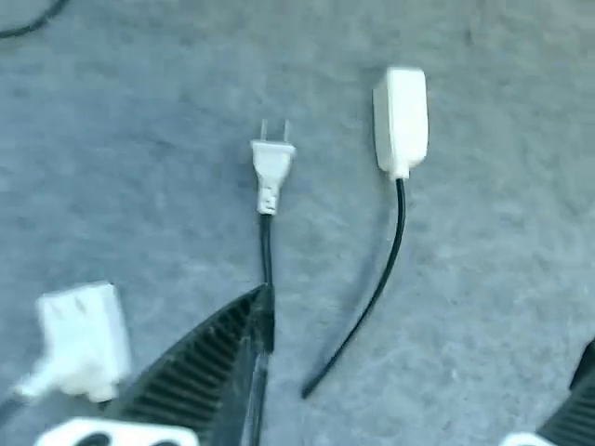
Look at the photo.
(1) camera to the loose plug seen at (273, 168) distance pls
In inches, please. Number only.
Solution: 9
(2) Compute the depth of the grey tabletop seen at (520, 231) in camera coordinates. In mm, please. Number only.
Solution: 230
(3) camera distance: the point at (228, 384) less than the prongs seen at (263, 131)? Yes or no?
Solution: Yes
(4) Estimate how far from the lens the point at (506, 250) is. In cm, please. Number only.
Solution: 23
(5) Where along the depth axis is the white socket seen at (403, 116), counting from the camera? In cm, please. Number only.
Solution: 22
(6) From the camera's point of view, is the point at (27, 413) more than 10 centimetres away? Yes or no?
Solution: Yes
